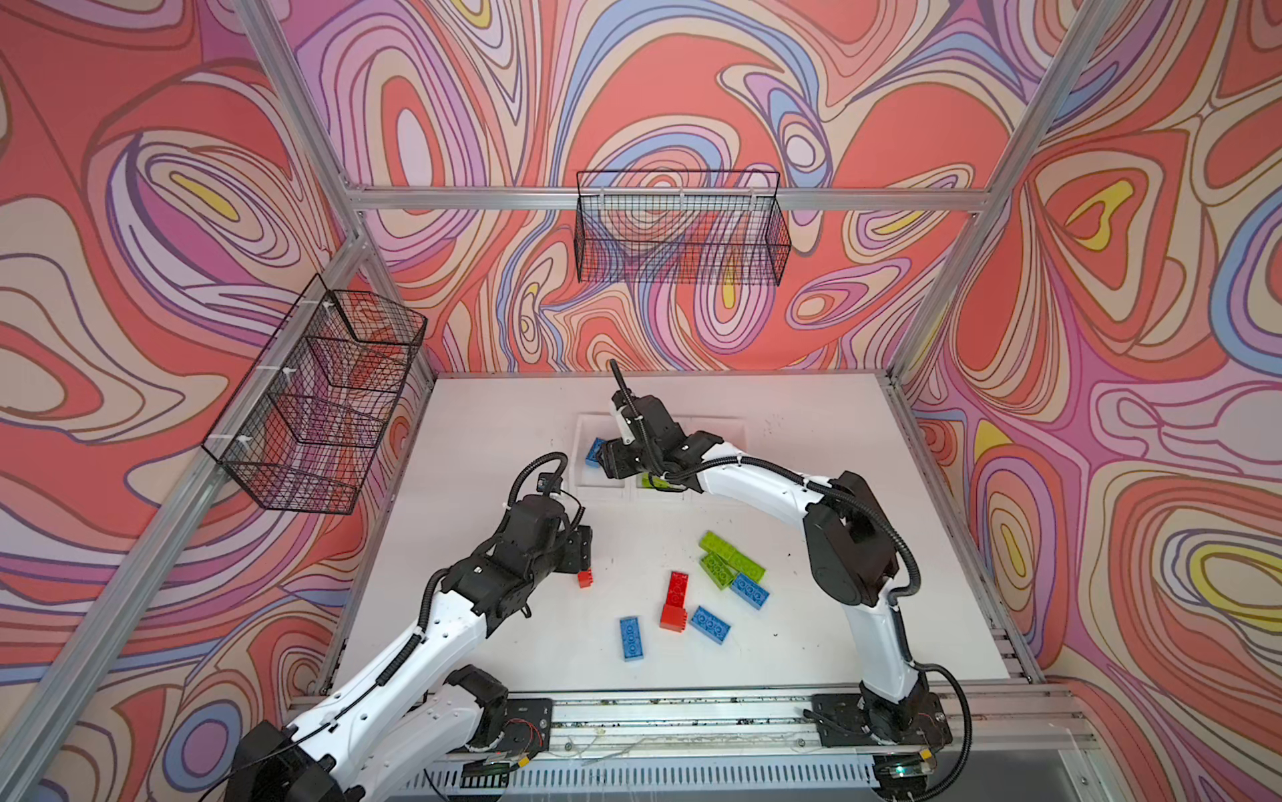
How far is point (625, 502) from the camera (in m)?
0.969
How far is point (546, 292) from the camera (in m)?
1.108
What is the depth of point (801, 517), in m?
0.537
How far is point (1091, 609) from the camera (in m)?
0.735
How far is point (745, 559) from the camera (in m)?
0.921
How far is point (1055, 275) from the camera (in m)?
0.800
